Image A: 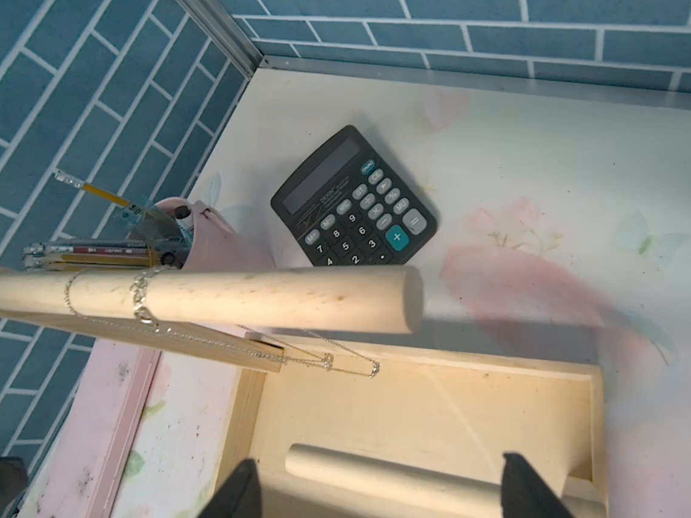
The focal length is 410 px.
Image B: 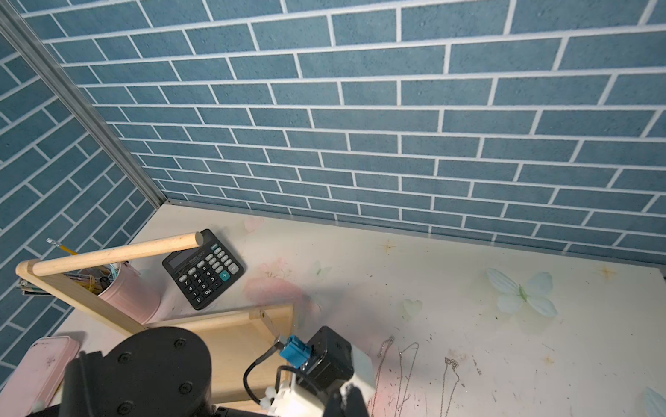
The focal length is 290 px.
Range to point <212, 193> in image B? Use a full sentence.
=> Point <212, 193> in image B has a depth from the camera of 79.0cm.
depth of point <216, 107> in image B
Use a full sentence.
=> Point <216, 107> in image B lies at roughly 57.8cm from the camera.
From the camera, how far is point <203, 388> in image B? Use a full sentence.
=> The distance between the camera and point <203, 388> in image B comes out to 14.1cm.
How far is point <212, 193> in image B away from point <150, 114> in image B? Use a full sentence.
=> The real-world distance between point <212, 193> in image B and point <150, 114> in image B is approximately 21.8cm.
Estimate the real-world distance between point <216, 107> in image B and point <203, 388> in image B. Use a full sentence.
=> The estimated distance from point <203, 388> in image B to point <216, 107> in image B is 53.5cm.
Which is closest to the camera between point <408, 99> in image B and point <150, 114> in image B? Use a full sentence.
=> Looking at point <408, 99> in image B and point <150, 114> in image B, the camera sits closer to point <408, 99> in image B.
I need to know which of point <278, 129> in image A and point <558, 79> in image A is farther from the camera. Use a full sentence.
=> Looking at point <278, 129> in image A and point <558, 79> in image A, the one further back is point <278, 129> in image A.
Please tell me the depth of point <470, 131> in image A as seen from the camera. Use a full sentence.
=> The distance between the lens and point <470, 131> in image A is 40.2cm.
